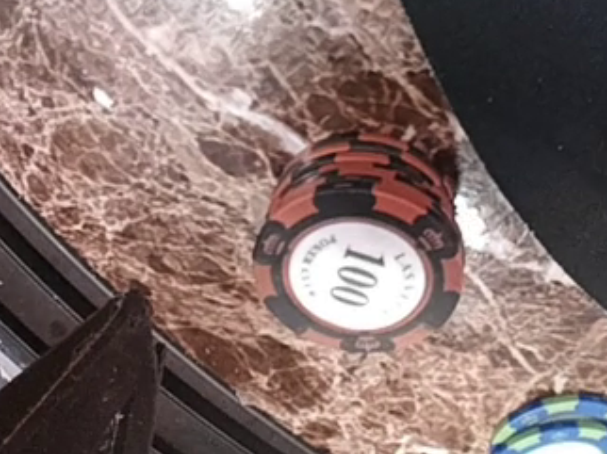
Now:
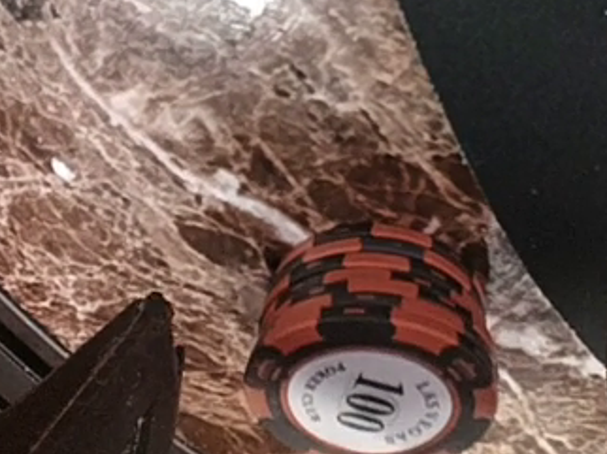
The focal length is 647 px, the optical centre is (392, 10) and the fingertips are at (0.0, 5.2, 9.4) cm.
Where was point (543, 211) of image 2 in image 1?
[498, 118]
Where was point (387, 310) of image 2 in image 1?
[369, 185]
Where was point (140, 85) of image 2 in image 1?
[172, 19]
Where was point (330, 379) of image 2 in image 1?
[324, 252]
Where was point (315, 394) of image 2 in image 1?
[312, 268]
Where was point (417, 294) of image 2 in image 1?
[394, 178]
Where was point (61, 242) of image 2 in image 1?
[96, 164]
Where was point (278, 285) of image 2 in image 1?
[281, 184]
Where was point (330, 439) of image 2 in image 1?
[325, 316]
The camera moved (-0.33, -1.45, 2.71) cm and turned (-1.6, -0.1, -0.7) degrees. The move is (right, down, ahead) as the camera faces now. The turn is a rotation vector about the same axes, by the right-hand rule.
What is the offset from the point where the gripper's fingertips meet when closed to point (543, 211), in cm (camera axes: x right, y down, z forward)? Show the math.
Match in image 1: (498, 118)
Lens distortion: large, but it has little effect on this depth
Corrected for the turn = (498, 118) rotated by (1.6, 0.1, 0.7) degrees = (497, 101)
Shift in y = 101 − 211 = -110 px
Pixels from centre = 101 − 10 = 91 px
Depth = (focal length × move down − pixels from centre × move ahead) ÷ shift = (647 × (-1.45) − 91 × 2.71) ÷ (-110) = (-938.15 − 246.61) ÷ (-110) = -1184.76 ÷ (-110) = 10.8 cm
Right of the camera ≈ 2.6 cm
Down from the camera ≈ 3.5 cm
Offset = (right, down, depth) − fingertips = (2.6, 3.5, 10.8) − (0.0, 5.2, 9.4) = (2.6, -1.7, 1.4) cm
Would the fingertips close on that exact spot? no
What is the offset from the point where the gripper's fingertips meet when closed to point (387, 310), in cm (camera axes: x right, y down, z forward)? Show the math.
Match in image 1: (369, 185)
Lens distortion: too large to triangulate
Depth by eye ≈ 8.3 cm
Right of the camera ≈ -0.1 cm
Down from the camera ≈ 4.2 cm
Offset = (right, down, depth) − fingertips = (-0.1, 4.2, 8.3) − (0.0, 5.2, 9.4) = (-0.1, -1.0, -1.1) cm
Would the fingertips close on that exact spot? maybe
